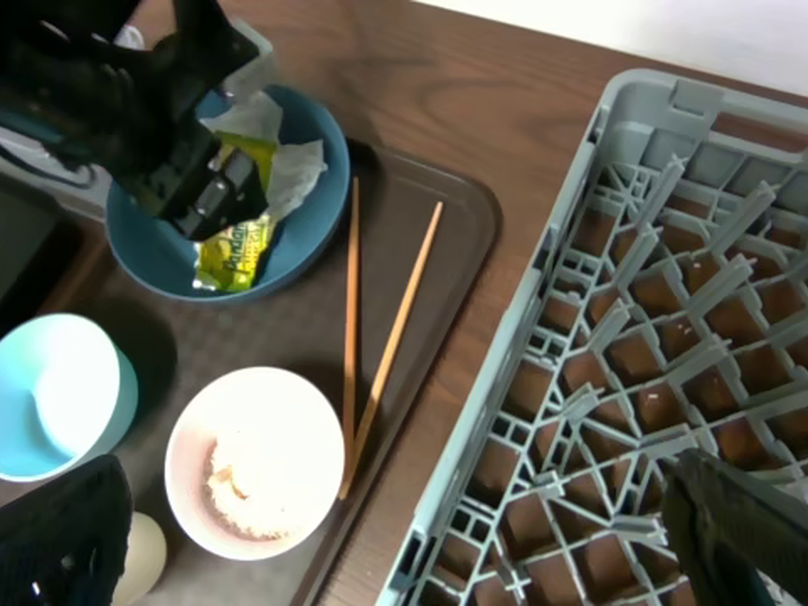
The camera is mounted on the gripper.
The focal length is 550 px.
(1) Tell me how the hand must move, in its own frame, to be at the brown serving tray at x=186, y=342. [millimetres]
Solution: left: 165, down: 142, forward: 313
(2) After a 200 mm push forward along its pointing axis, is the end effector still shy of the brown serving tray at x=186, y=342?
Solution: yes
